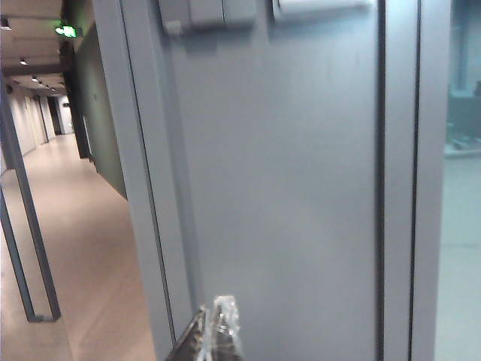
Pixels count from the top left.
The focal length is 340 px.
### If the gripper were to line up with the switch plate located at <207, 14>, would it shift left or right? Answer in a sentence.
With respect to the fingers, the switch plate located at <207, 14> is located on the left.

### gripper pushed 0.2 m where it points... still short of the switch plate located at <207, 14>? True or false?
True

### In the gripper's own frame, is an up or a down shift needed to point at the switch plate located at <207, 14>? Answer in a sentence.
In the end effector's frame, pointing straight at the switch plate located at <207, 14> requires the gripper to move up.

